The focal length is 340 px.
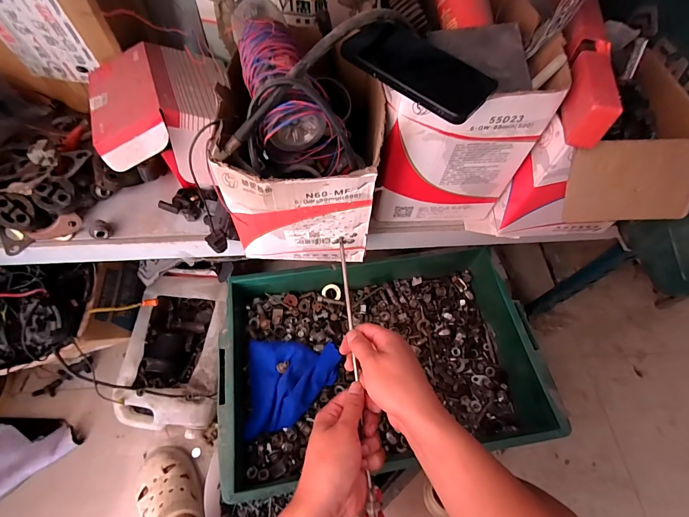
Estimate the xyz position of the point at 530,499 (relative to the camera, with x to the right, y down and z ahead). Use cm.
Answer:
(16.6, 21.5, 30.3)

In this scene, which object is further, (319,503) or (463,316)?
(463,316)

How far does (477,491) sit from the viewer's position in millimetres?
302

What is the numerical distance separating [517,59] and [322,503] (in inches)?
20.72

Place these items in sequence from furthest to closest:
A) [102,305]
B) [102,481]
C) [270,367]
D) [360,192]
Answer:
[102,481] → [102,305] → [270,367] → [360,192]

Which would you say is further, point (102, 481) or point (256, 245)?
point (102, 481)

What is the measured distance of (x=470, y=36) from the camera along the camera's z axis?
425 mm

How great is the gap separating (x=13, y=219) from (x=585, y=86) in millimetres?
753

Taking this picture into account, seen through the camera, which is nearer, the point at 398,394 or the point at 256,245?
the point at 398,394

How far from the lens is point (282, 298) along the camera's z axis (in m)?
0.708

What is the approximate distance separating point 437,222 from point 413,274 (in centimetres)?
21.9

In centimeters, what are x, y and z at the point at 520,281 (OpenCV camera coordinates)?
(52.6, 6.9, 101.2)

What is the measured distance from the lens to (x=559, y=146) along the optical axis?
39.6cm

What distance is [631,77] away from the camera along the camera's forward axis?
1.276ft

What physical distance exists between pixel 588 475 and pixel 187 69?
1161 mm

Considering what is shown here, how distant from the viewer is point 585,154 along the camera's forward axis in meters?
0.378

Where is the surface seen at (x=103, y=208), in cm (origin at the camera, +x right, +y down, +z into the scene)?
(-38.7, -8.1, 54.5)

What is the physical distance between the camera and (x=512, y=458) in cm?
78.9

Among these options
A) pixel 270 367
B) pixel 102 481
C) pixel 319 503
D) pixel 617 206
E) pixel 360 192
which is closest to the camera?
pixel 319 503

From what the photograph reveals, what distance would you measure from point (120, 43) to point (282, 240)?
0.399 metres

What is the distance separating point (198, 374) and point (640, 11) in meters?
1.016

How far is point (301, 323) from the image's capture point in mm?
688

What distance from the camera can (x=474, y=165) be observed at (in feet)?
1.470
